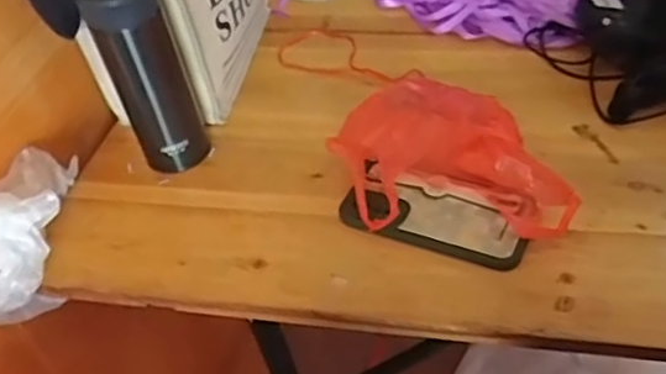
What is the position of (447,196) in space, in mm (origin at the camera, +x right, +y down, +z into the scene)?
(101, 9, 615)

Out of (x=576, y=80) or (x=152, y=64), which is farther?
(x=576, y=80)

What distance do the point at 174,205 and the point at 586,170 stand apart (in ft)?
1.26

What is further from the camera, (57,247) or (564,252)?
(57,247)

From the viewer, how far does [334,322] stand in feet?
1.87

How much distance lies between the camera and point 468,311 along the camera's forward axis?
54.2 centimetres

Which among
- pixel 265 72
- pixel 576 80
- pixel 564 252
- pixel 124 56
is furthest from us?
pixel 265 72

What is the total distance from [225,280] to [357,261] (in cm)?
11.2

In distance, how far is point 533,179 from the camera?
56.7 centimetres

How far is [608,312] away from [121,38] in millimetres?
457

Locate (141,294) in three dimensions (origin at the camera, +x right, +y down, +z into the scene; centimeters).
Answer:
(-16.0, 9.0, 61.9)

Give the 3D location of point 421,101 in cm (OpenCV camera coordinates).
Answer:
(9.0, -8.6, 70.5)

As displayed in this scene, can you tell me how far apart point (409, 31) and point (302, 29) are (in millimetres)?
137

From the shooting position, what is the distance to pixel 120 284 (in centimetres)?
62.4

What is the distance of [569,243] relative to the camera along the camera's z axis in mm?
572

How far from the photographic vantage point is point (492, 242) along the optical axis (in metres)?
0.57

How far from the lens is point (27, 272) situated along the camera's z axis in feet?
2.02

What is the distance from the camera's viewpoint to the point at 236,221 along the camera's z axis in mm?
659

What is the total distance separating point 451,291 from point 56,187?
15.49 inches

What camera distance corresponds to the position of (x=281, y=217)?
0.65 metres

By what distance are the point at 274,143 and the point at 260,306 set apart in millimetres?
205

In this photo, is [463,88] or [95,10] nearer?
[95,10]

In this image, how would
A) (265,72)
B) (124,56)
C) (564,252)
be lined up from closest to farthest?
1. (564,252)
2. (124,56)
3. (265,72)
